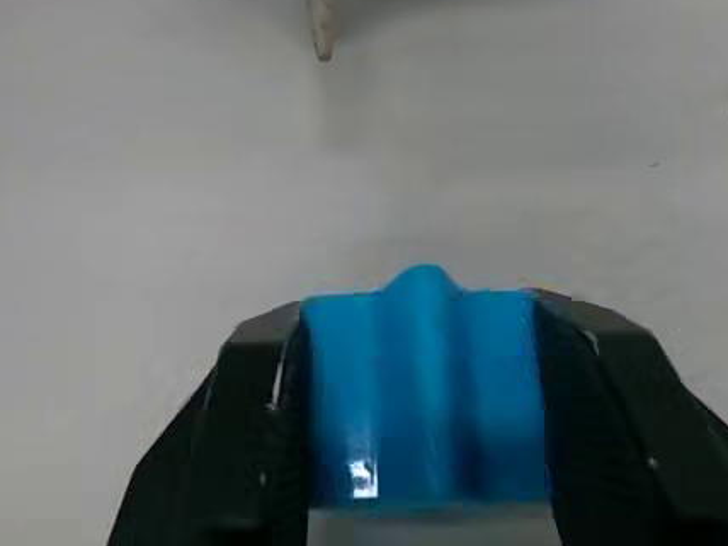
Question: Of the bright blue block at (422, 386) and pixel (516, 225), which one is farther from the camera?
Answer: pixel (516, 225)

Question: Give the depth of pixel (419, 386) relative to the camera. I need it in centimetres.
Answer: 8.2

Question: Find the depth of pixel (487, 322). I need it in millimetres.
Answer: 90

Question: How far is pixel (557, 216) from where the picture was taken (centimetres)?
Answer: 12.3

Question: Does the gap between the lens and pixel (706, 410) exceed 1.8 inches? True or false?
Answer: true

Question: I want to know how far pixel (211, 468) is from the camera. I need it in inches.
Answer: 2.5

